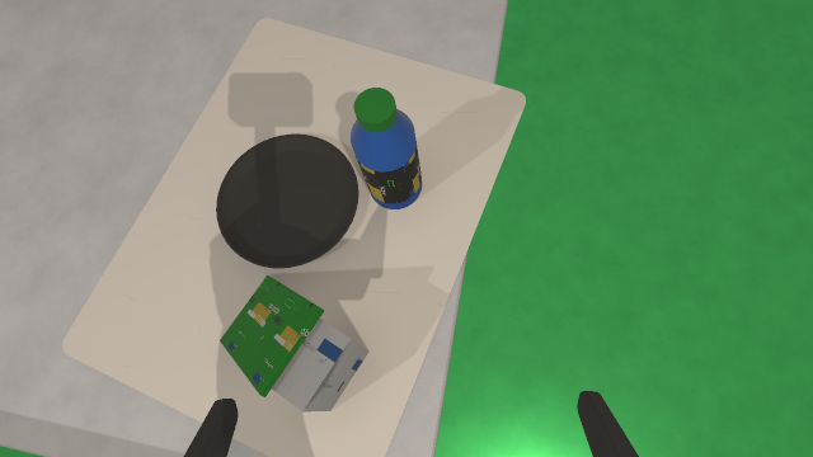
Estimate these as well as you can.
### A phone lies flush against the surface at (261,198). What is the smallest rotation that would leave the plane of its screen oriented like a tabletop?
0°.

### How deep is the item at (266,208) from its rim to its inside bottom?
0.3 inches.

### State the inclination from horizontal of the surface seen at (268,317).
45°.

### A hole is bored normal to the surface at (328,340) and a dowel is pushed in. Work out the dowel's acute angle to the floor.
90°.

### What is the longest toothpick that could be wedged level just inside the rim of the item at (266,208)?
5.3 inches.

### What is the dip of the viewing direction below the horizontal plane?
70°.

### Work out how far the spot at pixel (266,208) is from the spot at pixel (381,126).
7.3 inches.

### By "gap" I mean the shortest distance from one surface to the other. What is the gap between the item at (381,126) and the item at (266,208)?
0.4 inches.

